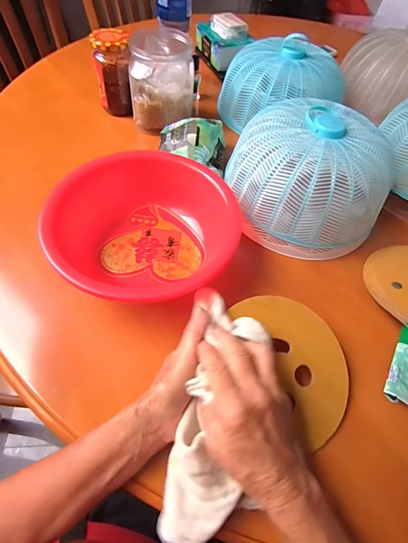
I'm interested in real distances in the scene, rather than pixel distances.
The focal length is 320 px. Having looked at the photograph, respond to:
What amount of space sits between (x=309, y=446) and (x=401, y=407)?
0.119m

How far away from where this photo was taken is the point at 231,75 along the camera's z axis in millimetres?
598

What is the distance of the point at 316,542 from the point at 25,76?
2.807 feet

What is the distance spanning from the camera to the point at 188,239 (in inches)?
17.97

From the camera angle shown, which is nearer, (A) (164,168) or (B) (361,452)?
(B) (361,452)

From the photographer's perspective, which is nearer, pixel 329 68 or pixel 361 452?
pixel 361 452

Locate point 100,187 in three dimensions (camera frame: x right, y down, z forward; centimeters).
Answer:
(-13.4, -10.9, 41.4)

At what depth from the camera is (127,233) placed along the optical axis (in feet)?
1.493

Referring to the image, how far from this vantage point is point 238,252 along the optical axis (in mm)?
452

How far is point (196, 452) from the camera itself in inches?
10.54

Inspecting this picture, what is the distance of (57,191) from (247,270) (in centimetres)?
26.3

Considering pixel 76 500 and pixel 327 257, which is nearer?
pixel 76 500

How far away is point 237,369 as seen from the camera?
10.96 inches

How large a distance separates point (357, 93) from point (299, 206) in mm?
401

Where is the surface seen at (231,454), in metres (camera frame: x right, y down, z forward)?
(0.022, 0.143, 0.250)

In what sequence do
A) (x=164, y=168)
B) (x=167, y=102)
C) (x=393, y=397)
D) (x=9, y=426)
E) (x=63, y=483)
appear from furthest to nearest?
(x=9, y=426) > (x=167, y=102) > (x=164, y=168) > (x=393, y=397) > (x=63, y=483)

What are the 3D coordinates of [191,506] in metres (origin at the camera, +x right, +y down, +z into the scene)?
(-0.010, 0.195, 0.264)

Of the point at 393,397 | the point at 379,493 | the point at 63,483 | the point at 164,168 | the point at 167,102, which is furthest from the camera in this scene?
the point at 167,102

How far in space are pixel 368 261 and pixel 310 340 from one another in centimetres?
17.7

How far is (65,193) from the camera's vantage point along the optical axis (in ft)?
1.284

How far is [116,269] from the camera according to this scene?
0.420m

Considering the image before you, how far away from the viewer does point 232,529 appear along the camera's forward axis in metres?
0.296
